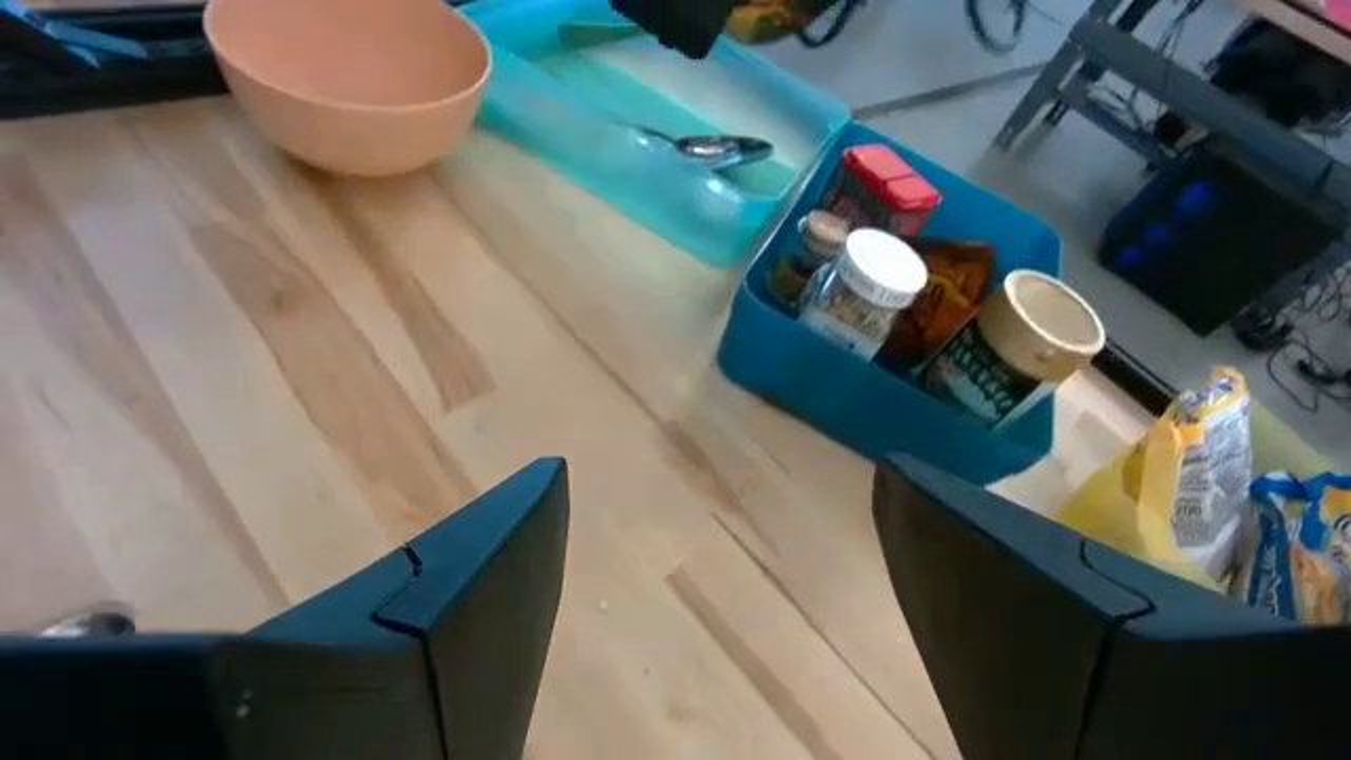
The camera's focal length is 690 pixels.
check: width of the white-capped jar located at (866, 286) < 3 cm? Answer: No
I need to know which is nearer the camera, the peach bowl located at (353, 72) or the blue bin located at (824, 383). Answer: The blue bin
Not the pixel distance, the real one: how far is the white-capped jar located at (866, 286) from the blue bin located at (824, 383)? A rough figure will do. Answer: About 6 cm
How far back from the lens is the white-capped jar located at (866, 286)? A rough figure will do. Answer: About 33 cm
